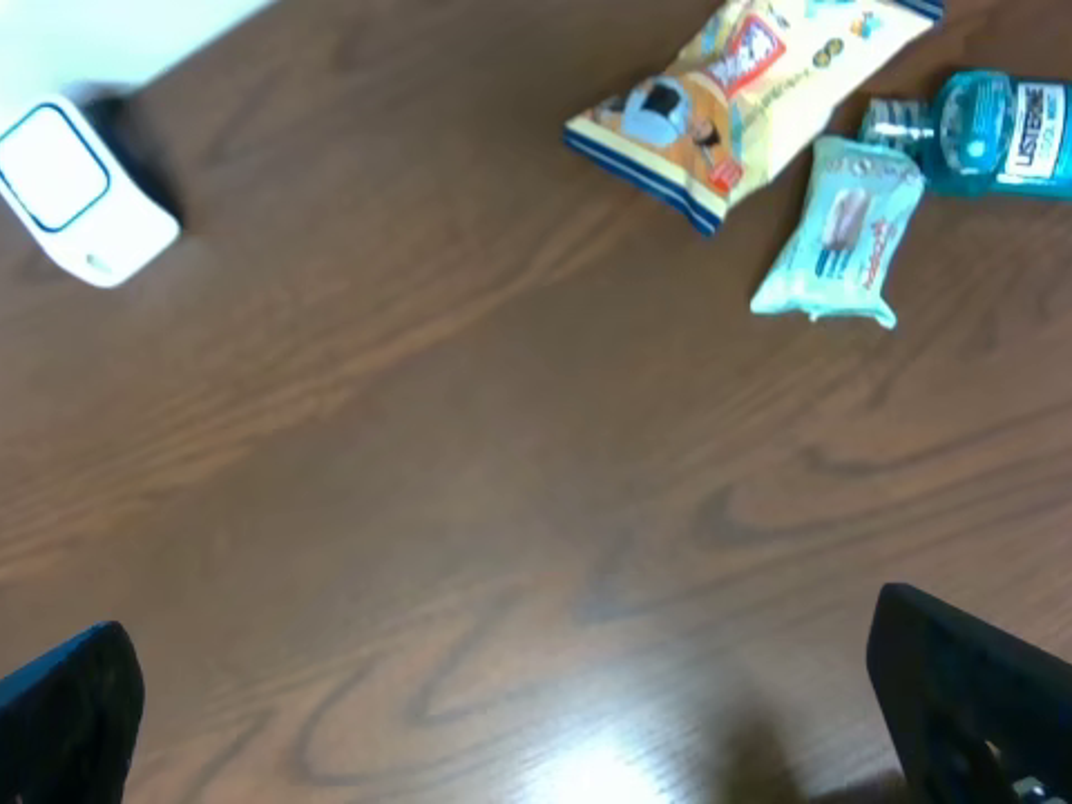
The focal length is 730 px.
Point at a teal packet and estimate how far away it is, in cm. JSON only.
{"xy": [827, 278], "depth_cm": 44.2}
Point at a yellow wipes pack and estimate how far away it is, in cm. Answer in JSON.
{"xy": [706, 130], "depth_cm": 44.6}
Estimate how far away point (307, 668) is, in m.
0.517
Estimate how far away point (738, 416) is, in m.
0.475
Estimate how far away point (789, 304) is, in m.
0.461
